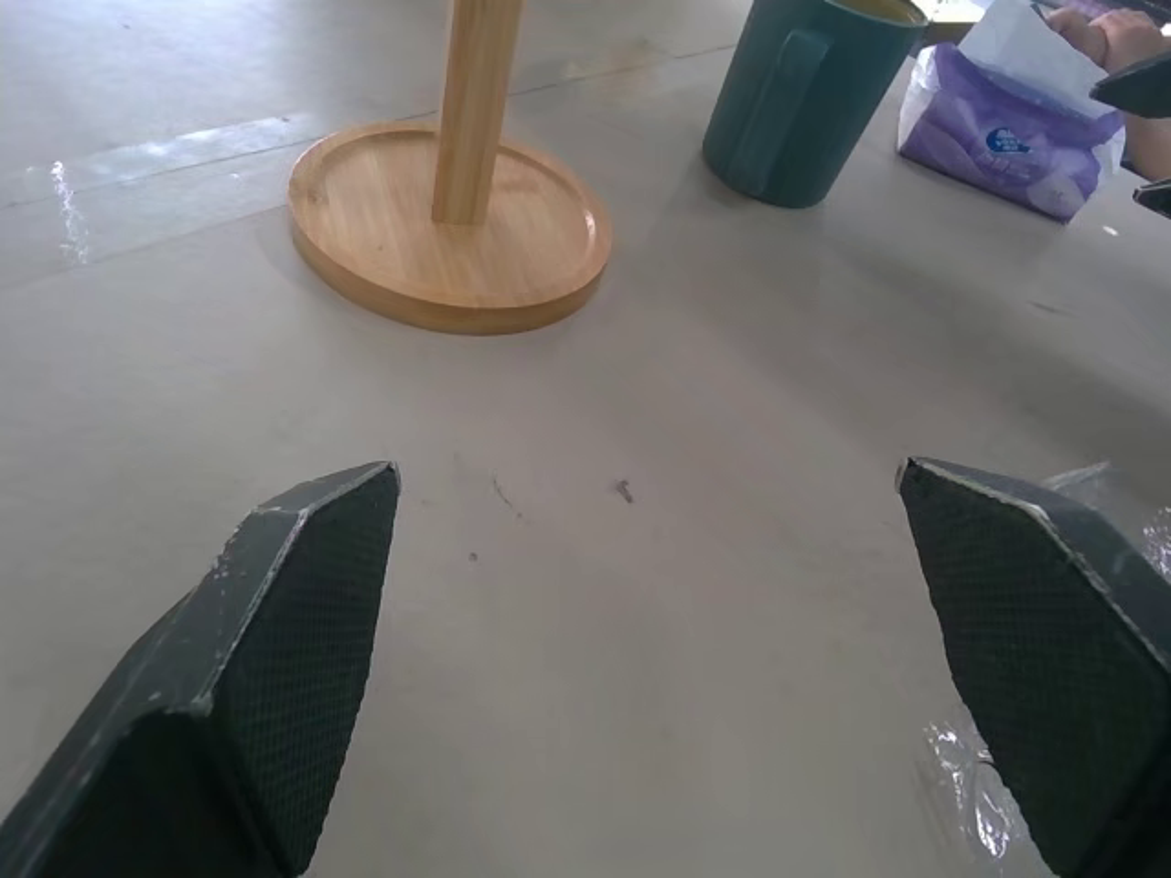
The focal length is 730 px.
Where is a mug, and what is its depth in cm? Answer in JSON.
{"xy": [815, 63], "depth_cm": 29.1}
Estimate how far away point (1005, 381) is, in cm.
29.2
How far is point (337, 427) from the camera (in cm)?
19.4
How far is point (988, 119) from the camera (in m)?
0.402
